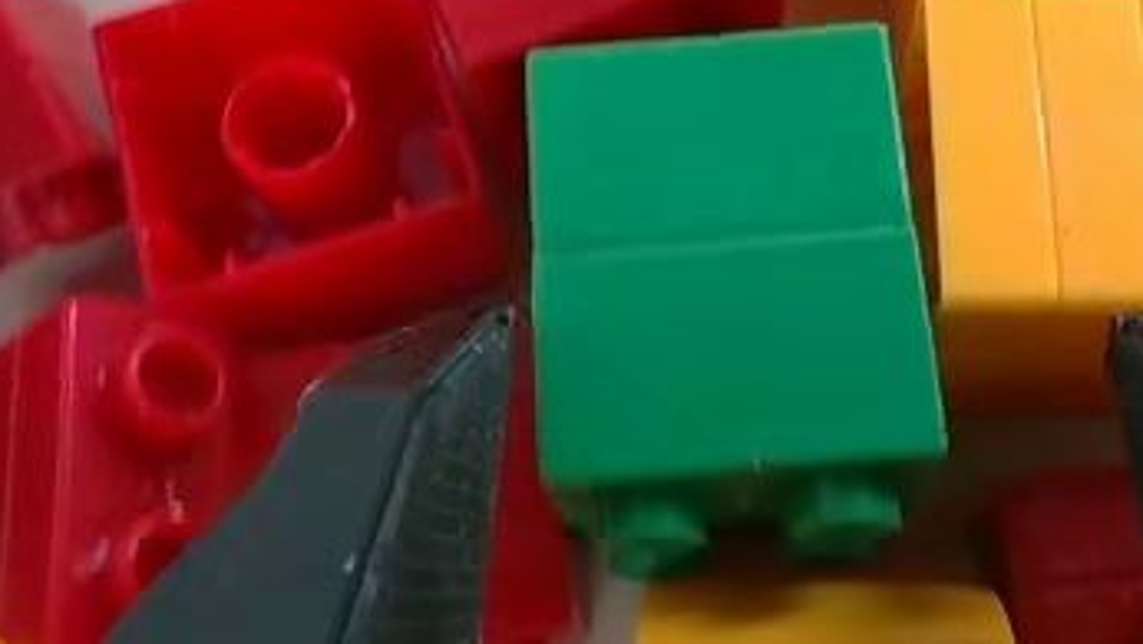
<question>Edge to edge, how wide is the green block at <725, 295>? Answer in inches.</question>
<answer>around 1.2in</answer>
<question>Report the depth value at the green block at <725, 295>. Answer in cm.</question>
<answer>around 10.0cm</answer>
